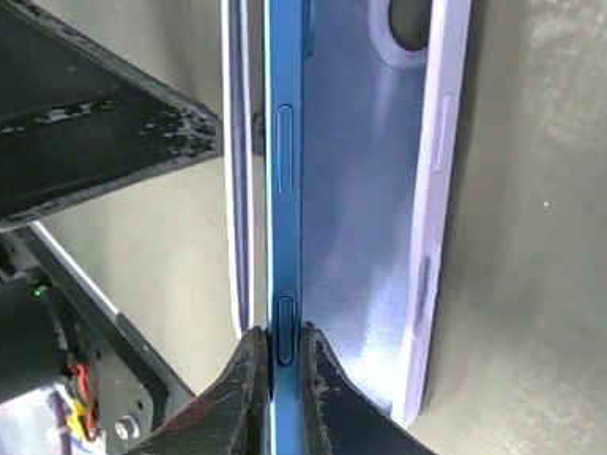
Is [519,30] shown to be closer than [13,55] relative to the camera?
Yes

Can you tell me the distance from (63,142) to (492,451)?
14.3 cm

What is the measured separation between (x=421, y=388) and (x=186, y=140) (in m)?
0.100

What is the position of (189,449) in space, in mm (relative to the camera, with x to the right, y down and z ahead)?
(-15, 29, 79)

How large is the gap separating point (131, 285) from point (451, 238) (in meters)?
0.184

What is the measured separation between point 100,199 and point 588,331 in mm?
228

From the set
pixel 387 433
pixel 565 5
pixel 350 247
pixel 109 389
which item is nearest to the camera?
pixel 387 433

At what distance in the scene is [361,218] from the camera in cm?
16.9

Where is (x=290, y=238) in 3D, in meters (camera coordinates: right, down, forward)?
(-0.003, 0.002, 0.128)

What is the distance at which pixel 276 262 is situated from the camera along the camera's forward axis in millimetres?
129

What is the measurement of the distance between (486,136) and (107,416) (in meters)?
0.276

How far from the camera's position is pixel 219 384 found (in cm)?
10.4

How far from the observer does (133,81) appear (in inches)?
6.84

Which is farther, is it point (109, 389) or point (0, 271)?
point (0, 271)

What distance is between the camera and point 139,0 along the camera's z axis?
22.5 centimetres

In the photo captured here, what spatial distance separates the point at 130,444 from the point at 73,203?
19.8 cm

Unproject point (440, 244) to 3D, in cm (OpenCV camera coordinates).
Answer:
(3.5, 0.5, 15.8)

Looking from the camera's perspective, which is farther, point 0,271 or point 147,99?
point 0,271

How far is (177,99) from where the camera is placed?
7.18 inches

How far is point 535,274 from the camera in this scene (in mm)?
142

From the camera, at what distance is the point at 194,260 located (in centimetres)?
24.7

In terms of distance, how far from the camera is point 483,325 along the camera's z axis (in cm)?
15.6

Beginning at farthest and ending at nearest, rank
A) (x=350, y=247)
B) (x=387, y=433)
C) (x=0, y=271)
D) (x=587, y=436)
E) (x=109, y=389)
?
1. (x=0, y=271)
2. (x=109, y=389)
3. (x=350, y=247)
4. (x=587, y=436)
5. (x=387, y=433)
